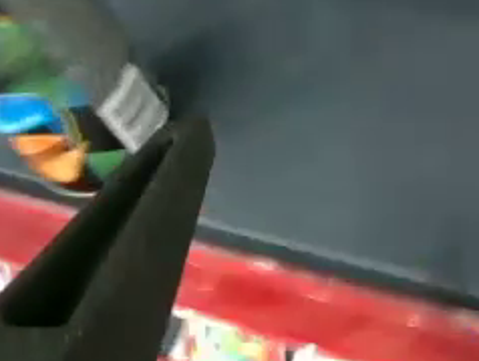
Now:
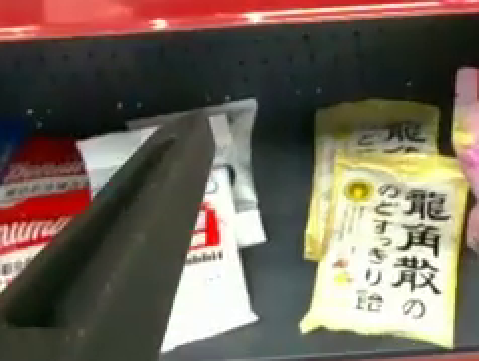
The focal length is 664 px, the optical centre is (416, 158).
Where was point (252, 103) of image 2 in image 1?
hidden
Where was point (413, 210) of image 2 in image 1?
out of view
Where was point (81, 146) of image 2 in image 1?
hidden
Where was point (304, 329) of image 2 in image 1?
out of view
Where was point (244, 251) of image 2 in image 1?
hidden
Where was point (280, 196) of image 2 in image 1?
hidden
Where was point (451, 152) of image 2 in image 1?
out of view
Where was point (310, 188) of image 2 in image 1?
out of view
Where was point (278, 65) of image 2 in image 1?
out of view
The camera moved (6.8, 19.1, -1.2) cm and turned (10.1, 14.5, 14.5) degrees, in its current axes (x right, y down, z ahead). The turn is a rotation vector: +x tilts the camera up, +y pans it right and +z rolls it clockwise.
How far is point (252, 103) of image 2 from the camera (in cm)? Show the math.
Same point in image 1: hidden, so can't triangulate
Estimated depth ~ 71.5 cm
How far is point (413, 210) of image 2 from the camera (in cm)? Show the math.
Same point in image 1: out of view, so can't triangulate
Estimated depth ~ 63.4 cm
